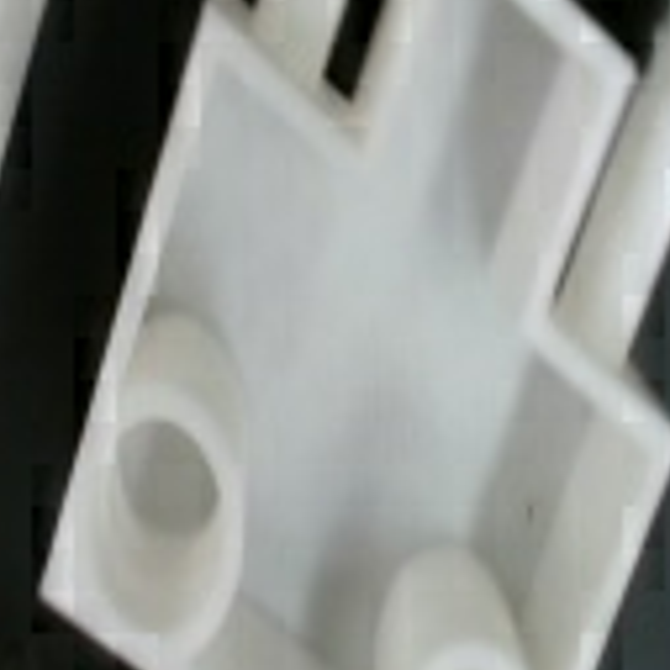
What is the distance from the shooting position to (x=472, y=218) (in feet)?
0.59

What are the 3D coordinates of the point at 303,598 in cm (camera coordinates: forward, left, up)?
(19.3, 0.7, -3.4)

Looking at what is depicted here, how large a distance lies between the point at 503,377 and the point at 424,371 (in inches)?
0.70

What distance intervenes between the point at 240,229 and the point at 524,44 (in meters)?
0.06

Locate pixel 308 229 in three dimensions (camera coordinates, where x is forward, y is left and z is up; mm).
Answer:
(178, 6, 13)

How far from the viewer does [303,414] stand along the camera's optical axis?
18.5 centimetres

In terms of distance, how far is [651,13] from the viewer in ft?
0.57

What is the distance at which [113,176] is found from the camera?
6.92 inches

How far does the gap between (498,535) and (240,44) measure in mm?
89

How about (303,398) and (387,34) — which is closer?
(387,34)

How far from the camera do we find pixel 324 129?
0.15 metres

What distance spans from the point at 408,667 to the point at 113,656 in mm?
70

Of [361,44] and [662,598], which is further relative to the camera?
[662,598]

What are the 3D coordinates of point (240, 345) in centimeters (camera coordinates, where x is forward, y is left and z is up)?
(18.2, 2.1, -0.1)

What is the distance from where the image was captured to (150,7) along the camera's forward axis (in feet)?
0.56

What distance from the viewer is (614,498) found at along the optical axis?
0.17m

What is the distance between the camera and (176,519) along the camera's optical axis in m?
0.19

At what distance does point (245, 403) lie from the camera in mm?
181

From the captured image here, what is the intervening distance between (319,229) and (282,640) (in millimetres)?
54

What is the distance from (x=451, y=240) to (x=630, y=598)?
0.221 feet

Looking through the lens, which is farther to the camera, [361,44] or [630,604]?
[630,604]
